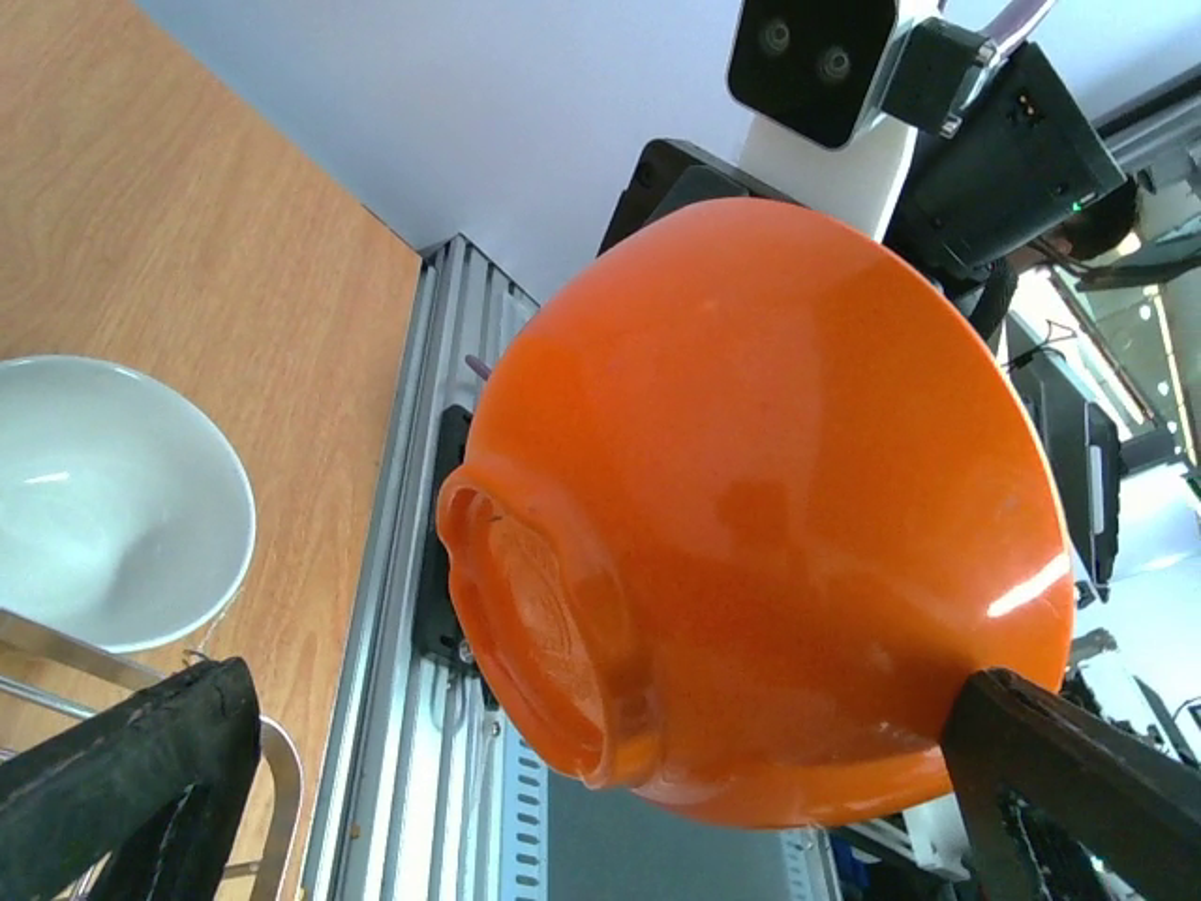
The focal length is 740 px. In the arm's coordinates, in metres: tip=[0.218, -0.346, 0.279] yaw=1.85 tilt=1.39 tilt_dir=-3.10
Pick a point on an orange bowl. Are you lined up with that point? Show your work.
Orange bowl: at (747, 511)
Spot straight below the gripper: (599, 705)
Gap right in the picture ~ -0.004 m
Gap up in the picture ~ 0.015 m
Picture right, in the arm's axes = (cos(yaw), sin(yaw)) = (cos(1.85), sin(1.85)) = (-0.276, 0.961)
Picture up, in the arm's axes = (-sin(yaw), cos(yaw)) = (-0.961, -0.276)
Move = gap right * picture right + gap up * picture up = -0.004 * (-0.276, 0.961) + 0.015 * (-0.961, -0.276) = (-0.013, -0.008) m
Goal = tip + move = (0.218, -0.346) + (-0.013, -0.008) = (0.205, -0.354) m
Length of the move = sqrt((-0.013)**2 + (-0.008)**2) = 0.015 m
Lined up (within 0.02 m)? 0.015 < 0.02, so yes
